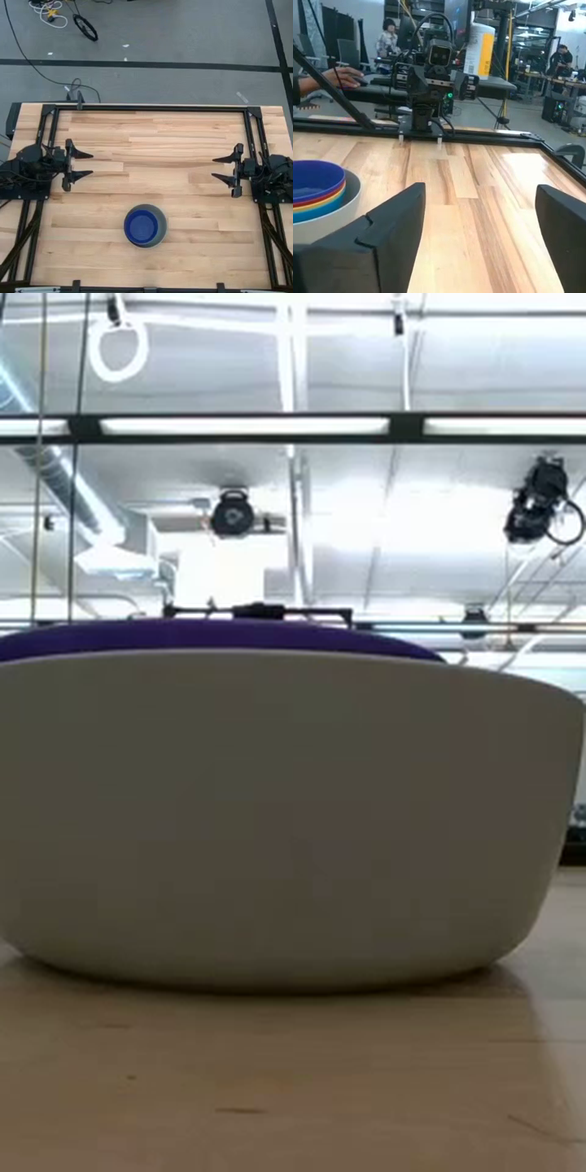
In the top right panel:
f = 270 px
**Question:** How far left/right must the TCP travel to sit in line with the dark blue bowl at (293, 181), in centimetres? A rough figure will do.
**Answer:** left by 24 centimetres

